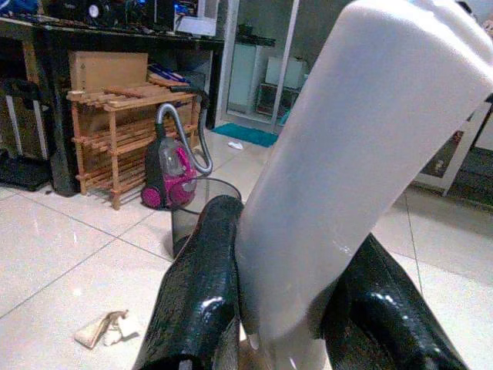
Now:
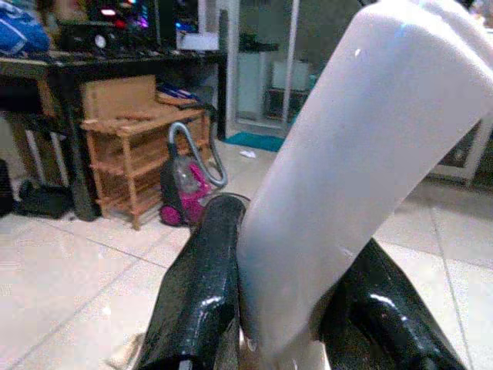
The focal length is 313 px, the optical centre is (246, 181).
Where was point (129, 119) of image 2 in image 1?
[117, 94]
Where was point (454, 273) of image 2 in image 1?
[425, 276]
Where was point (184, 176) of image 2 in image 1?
[170, 159]
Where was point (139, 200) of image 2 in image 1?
[121, 178]
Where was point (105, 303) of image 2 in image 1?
[77, 279]
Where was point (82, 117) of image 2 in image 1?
[67, 87]
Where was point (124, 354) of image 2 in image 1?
[94, 332]
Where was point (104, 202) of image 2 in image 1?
[84, 178]
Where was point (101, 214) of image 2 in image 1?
[80, 190]
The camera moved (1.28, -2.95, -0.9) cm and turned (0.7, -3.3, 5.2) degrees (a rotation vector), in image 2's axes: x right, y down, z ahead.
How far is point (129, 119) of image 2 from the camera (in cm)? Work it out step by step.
Match in image 1: (117, 94)
Lens distortion: small
With the camera's turn undone = (117, 94) rotated by (-0.7, 3.3, -5.2) degrees = (131, 111)
Parallax in y = 111 - 119 = -8 px, too small to triangulate
Depth by eye ~ 126.4 cm
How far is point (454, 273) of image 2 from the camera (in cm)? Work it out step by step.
Match in image 1: (425, 276)
Lens distortion: small
With the camera's turn undone = (425, 276) rotated by (-0.7, 3.3, -5.2) degrees = (459, 266)
Parallax in y = 266 - 273 = -7 px, too small to triangulate
Depth by eye ~ 111.7 cm
